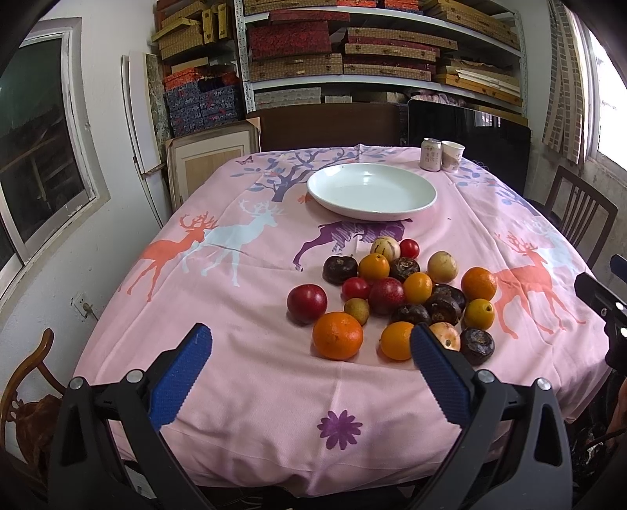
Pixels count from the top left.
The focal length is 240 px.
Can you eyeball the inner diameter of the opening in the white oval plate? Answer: 24.3 centimetres.
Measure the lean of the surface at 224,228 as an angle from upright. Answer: 90 degrees.
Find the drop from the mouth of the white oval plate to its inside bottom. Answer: 2.9 centimetres.
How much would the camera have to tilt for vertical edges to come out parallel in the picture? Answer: 37 degrees.
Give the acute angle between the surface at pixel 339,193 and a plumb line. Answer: 84 degrees.
